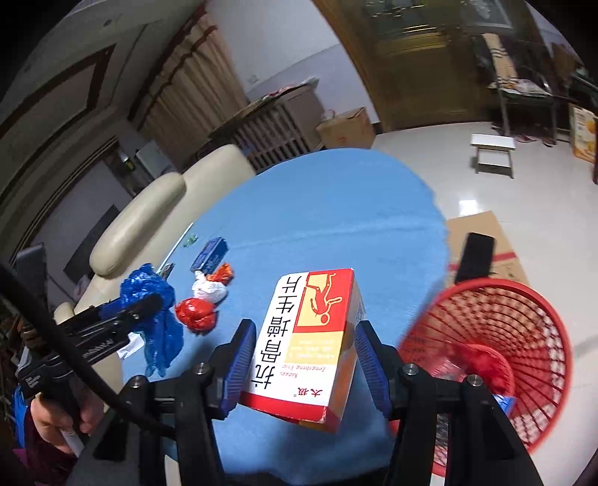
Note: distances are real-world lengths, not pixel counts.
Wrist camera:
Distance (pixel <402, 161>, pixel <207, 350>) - 1811 mm.
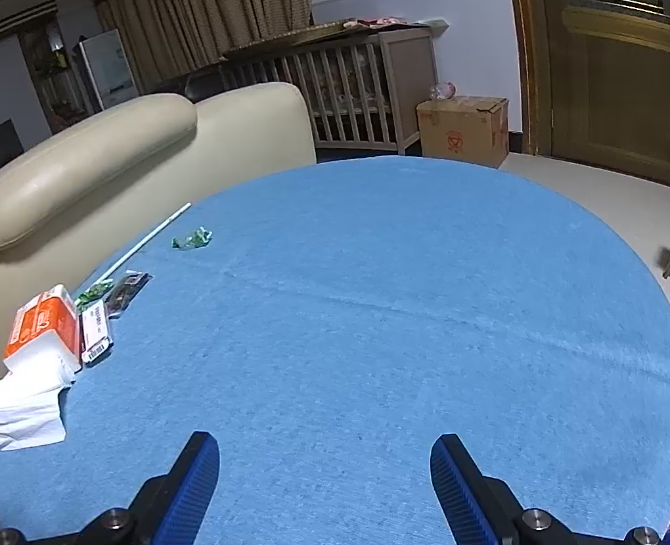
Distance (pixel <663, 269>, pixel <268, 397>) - 1647 mm.
